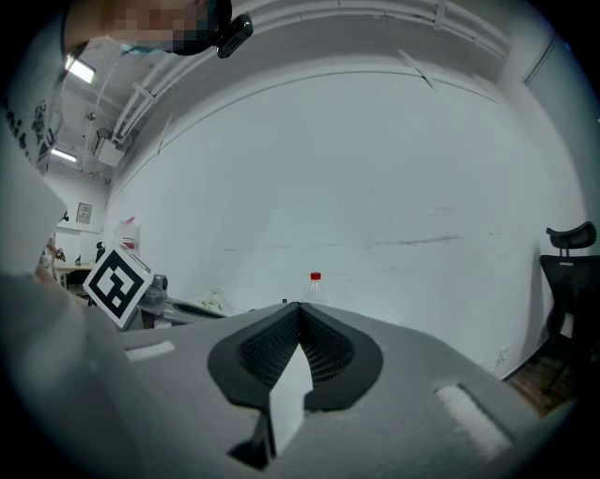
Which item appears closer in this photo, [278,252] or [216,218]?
[278,252]

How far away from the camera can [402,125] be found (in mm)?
444

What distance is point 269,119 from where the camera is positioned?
0.616 metres

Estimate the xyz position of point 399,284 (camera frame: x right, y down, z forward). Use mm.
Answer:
(344, 157, 422)

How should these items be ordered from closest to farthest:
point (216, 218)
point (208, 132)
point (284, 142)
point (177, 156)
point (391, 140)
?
point (391, 140) < point (284, 142) < point (216, 218) < point (208, 132) < point (177, 156)

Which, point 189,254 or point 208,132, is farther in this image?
point 208,132

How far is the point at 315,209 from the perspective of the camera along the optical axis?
0.520 metres

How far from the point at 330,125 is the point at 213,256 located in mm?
824

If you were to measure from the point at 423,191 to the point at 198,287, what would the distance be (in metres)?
1.109

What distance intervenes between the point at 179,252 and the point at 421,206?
121.8cm

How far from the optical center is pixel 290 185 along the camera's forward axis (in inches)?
21.79

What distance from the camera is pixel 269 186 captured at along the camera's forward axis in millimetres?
579

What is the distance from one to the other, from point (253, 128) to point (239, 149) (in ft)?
0.468

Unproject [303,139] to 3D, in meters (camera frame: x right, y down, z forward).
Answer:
(0.017, -0.450, 0.555)

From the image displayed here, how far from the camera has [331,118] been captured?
0.529 meters

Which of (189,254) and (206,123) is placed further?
(206,123)

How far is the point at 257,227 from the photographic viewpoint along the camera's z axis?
1.891 ft

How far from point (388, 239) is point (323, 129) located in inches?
21.23

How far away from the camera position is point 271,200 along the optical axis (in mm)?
570

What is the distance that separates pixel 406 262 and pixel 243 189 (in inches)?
28.62

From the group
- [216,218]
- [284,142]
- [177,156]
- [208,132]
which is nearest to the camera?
[284,142]

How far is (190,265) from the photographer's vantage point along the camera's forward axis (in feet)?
2.199

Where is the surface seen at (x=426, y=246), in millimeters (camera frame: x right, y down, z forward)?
(450, 28, 405)
